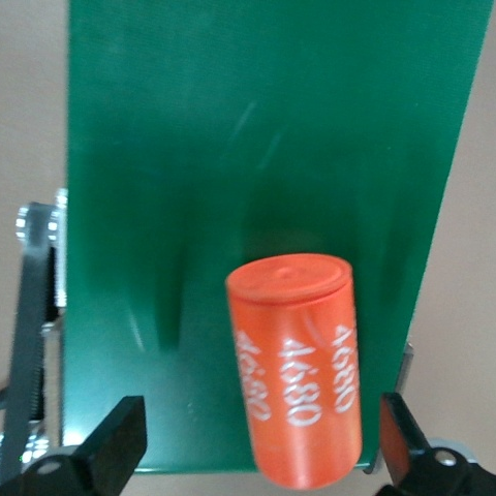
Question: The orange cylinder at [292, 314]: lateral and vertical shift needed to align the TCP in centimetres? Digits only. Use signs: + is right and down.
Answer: +1.1, -4.3

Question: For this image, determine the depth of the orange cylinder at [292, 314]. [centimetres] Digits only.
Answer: 13.7

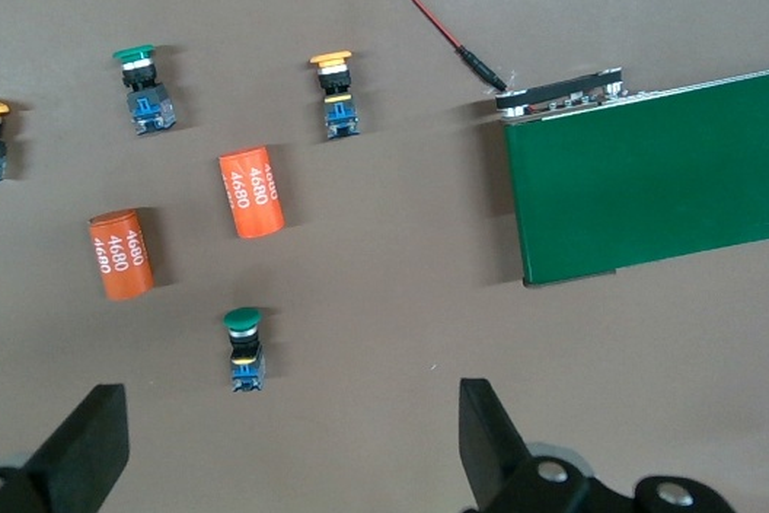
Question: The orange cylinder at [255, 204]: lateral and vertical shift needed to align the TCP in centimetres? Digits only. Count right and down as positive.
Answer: -6.2, -0.9

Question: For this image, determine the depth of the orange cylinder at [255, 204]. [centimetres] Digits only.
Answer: 52.5

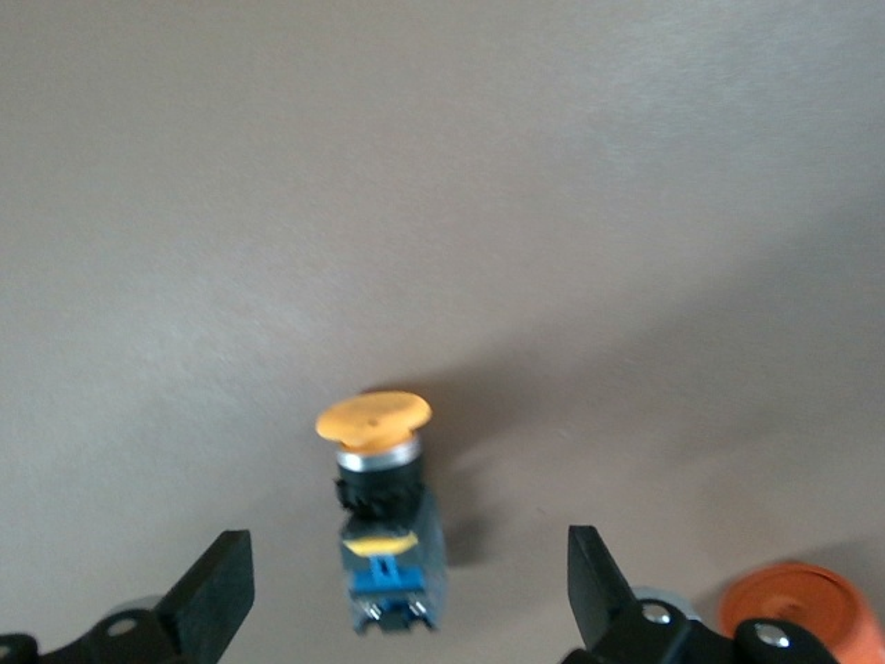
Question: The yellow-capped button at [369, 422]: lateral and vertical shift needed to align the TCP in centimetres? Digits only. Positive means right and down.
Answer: -1.5, -3.3

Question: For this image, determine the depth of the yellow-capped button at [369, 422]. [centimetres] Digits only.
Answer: 18.0

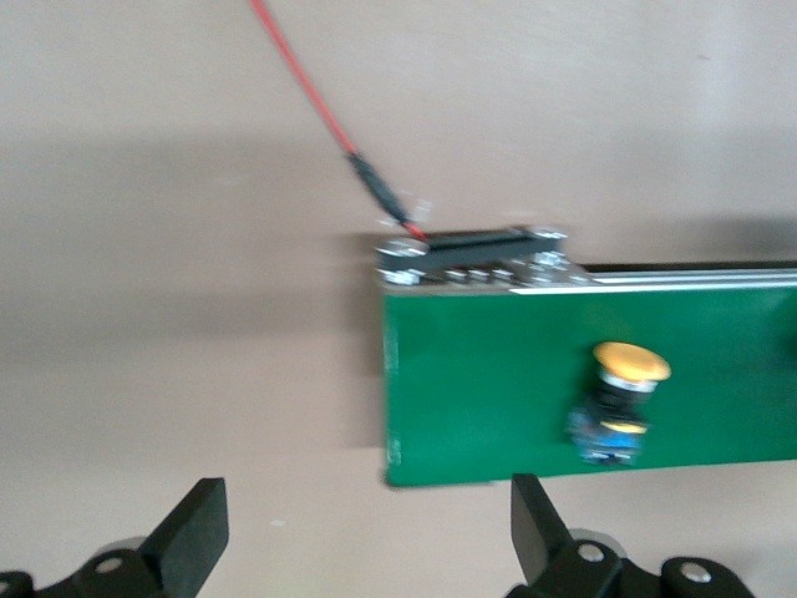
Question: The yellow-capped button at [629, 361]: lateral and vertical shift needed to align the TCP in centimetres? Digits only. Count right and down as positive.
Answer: +15.4, -1.3

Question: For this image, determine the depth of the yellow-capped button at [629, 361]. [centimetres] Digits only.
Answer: 30.5

